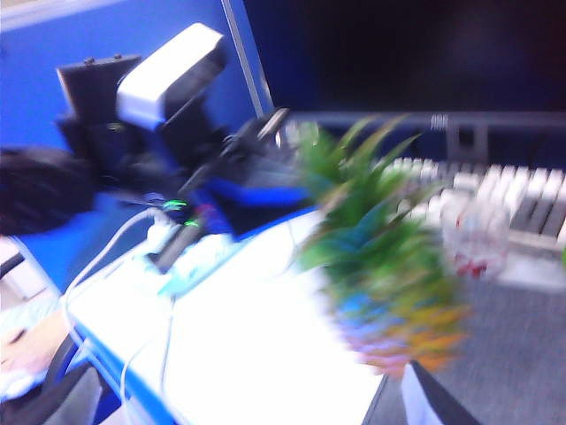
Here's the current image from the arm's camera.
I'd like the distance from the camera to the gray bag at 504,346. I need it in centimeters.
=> Approximately 41.4 centimeters.
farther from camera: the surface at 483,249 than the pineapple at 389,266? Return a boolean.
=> true
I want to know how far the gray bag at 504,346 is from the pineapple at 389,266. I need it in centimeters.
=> Around 26.0 centimeters, point to point.
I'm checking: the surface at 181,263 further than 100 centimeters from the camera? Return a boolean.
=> false
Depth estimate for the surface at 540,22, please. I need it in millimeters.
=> 426 millimeters.
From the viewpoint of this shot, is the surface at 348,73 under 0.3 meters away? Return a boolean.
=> false
